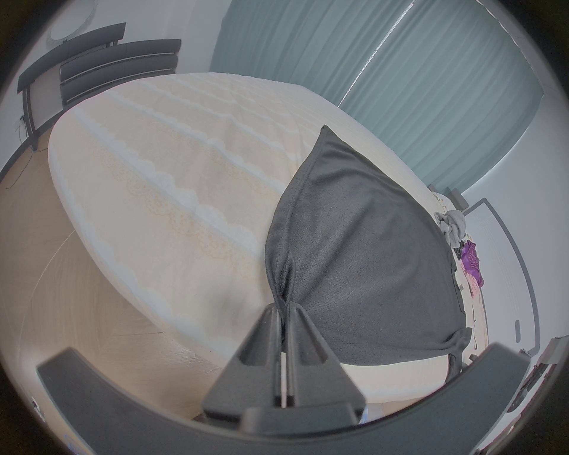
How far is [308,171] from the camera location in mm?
205

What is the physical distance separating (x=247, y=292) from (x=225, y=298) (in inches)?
0.64

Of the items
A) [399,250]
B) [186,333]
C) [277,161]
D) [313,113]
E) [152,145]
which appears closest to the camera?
[186,333]

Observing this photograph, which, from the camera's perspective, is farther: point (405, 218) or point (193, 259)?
point (405, 218)

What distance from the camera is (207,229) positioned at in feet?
0.361

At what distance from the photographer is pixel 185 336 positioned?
7.9 cm

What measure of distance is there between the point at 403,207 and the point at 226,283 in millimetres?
417

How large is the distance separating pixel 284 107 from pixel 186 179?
38.0cm

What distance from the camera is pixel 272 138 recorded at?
0.722 feet

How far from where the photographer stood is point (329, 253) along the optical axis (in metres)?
0.148

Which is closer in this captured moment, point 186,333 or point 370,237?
point 186,333

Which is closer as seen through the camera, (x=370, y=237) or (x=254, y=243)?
(x=254, y=243)

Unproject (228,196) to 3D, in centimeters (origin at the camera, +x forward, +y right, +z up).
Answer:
(13.2, -5.0, 2.8)

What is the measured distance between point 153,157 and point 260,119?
0.663 ft

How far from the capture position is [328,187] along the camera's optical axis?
211 millimetres

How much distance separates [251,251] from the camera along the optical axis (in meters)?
0.117

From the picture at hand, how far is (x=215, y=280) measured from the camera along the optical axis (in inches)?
3.81

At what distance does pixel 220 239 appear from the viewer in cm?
11.1

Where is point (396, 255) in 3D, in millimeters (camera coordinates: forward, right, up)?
(207, 176, -43)

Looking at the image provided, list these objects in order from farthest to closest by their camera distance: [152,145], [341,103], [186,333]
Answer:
[341,103] > [152,145] > [186,333]

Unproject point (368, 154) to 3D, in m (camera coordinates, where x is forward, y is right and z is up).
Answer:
(0.447, 0.285, 0.248)

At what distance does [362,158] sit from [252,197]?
338mm

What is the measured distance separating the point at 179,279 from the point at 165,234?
3.4 cm
